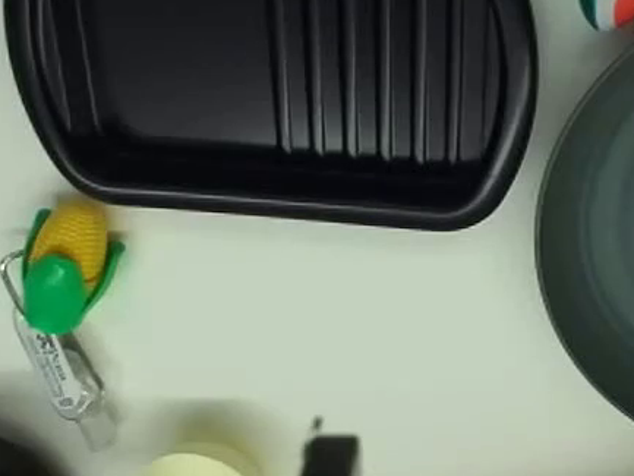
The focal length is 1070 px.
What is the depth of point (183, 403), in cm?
65.2
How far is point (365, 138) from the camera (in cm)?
54.3
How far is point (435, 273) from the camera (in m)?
0.58
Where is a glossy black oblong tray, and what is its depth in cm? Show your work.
Pixel: (274, 49)
Endpoints: (9, 49), (534, 71)
Apparent size = √((534 - 9)² + (71 - 49)²) = 525 px
Actual size ≈ 25.6 cm
Distance = focal length · actual size / apparent size = 1070 · 25.6 / 525 = 52.2 cm
